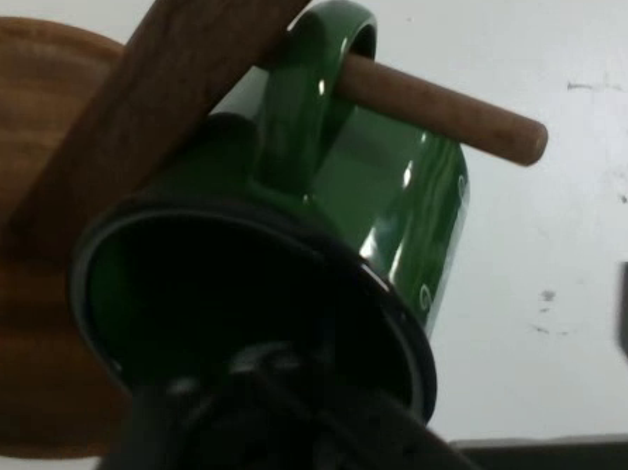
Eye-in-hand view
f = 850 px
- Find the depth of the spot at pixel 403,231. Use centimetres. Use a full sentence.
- In camera coordinates, the spot at pixel 403,231 has a depth of 19.4 cm.
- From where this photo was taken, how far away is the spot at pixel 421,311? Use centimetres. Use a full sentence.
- The spot at pixel 421,311 is at a depth of 18.9 cm.
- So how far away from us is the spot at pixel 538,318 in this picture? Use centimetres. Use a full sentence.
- From the lens, the spot at pixel 538,318 is about 39.5 cm away.
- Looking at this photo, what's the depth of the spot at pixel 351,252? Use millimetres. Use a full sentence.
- The distance from the camera to the spot at pixel 351,252 is 176 mm.
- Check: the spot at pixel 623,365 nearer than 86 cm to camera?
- Yes
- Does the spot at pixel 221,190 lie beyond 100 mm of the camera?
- Yes
